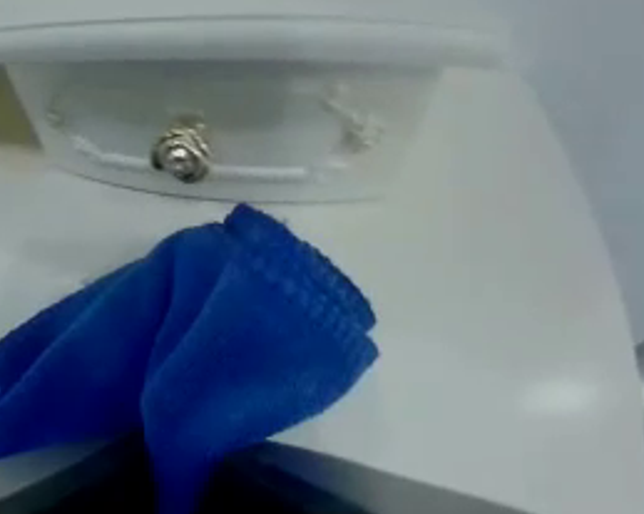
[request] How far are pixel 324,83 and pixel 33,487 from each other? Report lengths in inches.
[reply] 5.5
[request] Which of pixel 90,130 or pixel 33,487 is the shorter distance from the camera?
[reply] pixel 33,487
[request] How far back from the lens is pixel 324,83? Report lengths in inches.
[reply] 4.8
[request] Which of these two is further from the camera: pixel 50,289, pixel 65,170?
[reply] pixel 65,170
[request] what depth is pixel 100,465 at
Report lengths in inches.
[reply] 2.7
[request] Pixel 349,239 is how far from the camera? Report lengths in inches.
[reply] 6.8
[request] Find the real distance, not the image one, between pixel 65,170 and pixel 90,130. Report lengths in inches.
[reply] 1.9
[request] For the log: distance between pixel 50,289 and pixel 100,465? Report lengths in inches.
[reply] 3.9
